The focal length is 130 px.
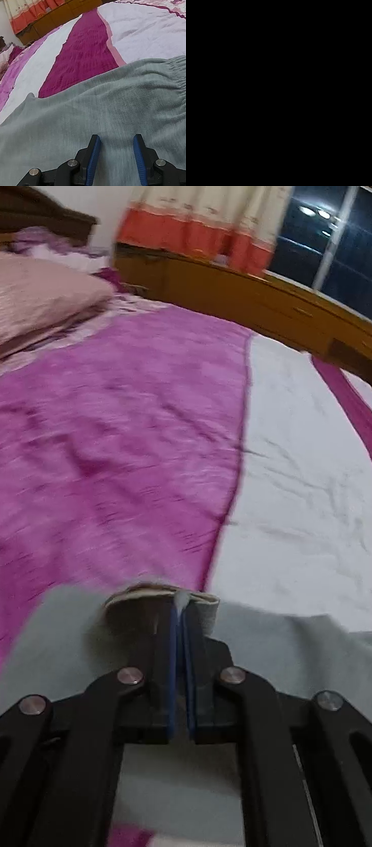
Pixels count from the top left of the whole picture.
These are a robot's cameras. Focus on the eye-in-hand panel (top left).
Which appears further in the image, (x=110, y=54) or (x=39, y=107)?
(x=110, y=54)

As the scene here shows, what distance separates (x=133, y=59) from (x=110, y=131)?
0.421ft

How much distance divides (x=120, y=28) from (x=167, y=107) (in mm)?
288

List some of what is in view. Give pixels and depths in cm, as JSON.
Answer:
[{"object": "bed", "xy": [159, 33], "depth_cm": 21.7}, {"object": "gray pants", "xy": [96, 111], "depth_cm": 13.8}]

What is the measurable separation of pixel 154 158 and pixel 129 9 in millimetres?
580

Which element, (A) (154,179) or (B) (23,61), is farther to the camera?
(B) (23,61)

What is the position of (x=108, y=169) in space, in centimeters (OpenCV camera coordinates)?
(1.1, 6.4, 9.6)

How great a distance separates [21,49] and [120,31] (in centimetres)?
179.3

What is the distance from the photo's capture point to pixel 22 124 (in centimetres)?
18.7

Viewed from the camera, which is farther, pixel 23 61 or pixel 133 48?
pixel 23 61

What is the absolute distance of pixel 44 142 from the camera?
14.6cm

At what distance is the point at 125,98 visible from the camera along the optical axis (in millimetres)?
126

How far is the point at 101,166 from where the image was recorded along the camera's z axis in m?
0.10

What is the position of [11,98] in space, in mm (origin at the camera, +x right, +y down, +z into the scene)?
(-295, 12, 403)

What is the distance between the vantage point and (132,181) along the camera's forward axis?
0.08 meters

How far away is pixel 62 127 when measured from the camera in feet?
0.48

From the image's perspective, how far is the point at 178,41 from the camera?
17.0 cm

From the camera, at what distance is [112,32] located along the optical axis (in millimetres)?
319
